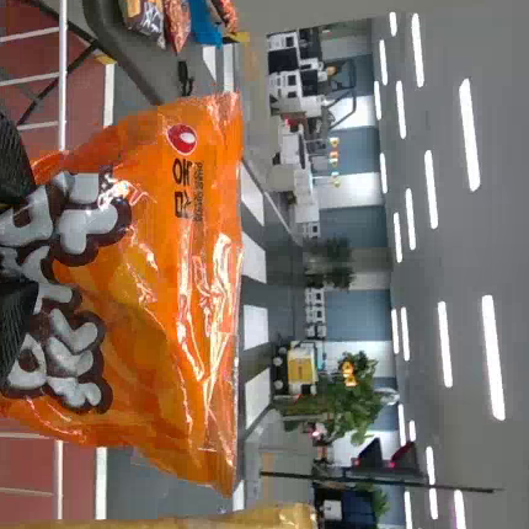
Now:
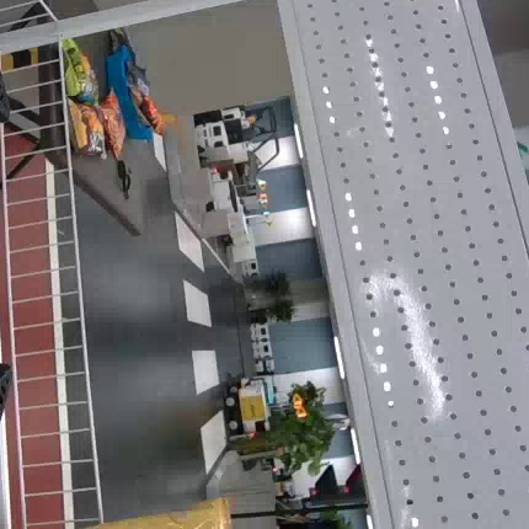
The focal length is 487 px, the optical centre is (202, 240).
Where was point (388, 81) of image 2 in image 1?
out of view
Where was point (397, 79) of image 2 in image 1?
out of view
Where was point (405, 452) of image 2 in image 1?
out of view
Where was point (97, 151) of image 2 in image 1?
[153, 31]
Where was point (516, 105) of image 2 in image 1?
out of view
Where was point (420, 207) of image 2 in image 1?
out of view
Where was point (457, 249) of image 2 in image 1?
out of view
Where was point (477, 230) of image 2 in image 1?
out of view
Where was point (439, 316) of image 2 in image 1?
out of view
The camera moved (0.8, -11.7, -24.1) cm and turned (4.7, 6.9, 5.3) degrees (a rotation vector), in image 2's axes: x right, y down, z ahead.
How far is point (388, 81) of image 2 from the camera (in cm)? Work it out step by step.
Same point in image 1: out of view, so can't triangulate
Depth by eye ~ 46.9 cm
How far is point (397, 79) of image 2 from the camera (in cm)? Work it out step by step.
Same point in image 1: out of view, so can't triangulate
Depth by eye ~ 46.8 cm
